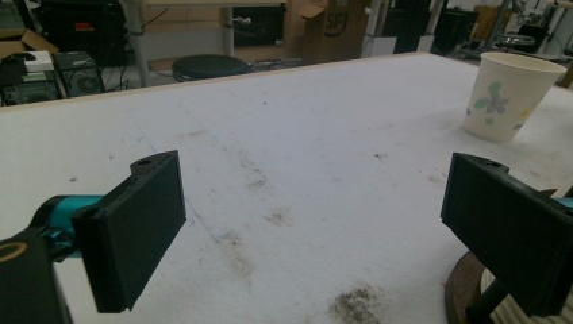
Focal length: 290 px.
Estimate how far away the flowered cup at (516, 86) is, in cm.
30.6
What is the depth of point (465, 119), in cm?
34.0
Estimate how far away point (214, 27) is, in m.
1.776
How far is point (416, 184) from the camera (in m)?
0.236
